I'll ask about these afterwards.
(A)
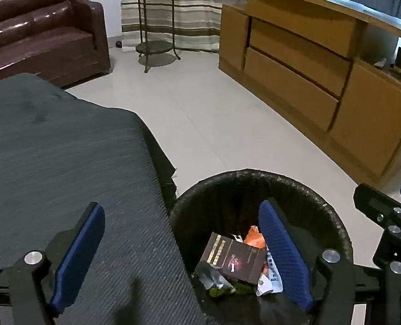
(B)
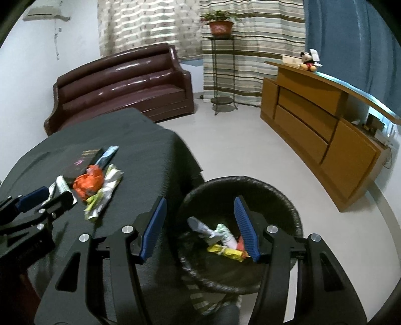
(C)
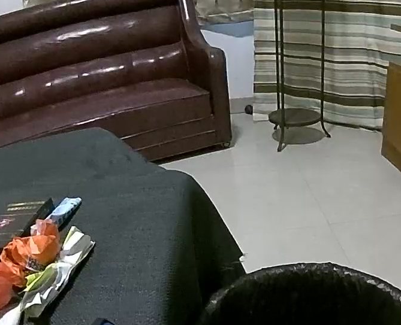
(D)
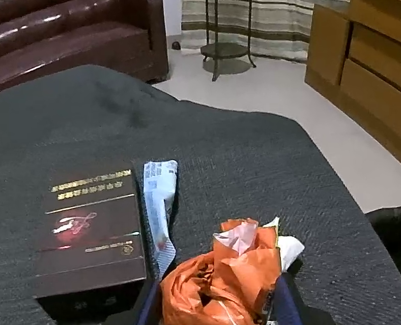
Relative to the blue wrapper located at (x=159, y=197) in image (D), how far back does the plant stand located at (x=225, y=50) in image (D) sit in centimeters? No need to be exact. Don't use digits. one hundred sixty-two centimetres
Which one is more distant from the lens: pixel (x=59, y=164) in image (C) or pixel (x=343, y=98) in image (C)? pixel (x=343, y=98) in image (C)
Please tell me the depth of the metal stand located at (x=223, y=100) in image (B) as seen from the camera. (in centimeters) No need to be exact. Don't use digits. one hundred seventy-eight centimetres
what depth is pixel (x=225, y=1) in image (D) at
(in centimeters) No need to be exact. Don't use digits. one hundred seventy-nine centimetres
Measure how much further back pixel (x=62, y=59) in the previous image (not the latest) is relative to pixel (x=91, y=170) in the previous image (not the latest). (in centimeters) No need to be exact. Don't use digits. one hundred fifty-eight centimetres
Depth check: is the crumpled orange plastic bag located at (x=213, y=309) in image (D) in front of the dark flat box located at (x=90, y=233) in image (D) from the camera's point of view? yes
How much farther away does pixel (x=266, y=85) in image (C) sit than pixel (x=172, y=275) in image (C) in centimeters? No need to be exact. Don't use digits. one hundred ninety-nine centimetres
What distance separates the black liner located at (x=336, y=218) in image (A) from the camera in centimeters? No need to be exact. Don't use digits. thirty-one centimetres
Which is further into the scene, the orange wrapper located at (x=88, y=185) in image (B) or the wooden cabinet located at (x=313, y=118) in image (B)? the wooden cabinet
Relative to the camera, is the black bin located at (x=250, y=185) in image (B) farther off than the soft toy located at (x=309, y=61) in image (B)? no
